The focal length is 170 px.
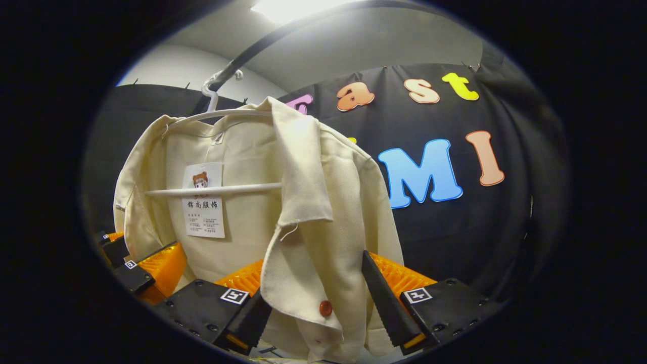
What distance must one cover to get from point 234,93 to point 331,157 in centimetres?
240.7

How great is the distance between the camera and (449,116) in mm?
534

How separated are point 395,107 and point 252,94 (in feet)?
7.173

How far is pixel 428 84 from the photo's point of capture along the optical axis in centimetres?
58.4

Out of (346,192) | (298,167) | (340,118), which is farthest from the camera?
(340,118)

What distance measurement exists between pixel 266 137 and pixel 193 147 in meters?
0.097

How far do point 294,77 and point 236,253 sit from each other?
281.8 cm

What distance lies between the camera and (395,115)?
66.4 cm

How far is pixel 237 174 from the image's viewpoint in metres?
0.149

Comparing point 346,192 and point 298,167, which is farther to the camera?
point 346,192

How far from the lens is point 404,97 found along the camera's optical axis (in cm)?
64.9

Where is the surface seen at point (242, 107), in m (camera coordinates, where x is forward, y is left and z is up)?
(0.148, 0.094, 0.101)

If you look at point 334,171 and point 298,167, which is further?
point 334,171

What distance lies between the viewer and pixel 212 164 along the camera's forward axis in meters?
0.145

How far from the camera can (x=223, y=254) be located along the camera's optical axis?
132mm

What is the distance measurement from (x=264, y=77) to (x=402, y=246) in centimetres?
298.4

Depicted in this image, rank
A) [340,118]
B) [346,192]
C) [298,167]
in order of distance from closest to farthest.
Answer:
[298,167] < [346,192] < [340,118]

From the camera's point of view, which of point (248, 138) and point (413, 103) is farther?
point (413, 103)

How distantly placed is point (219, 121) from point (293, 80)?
2736 millimetres

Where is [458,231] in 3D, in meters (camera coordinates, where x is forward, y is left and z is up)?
(0.464, -0.533, -0.207)

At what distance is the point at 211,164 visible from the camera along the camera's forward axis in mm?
145

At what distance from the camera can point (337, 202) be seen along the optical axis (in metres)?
0.133

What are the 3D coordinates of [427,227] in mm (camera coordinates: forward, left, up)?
(528, -404, -185)
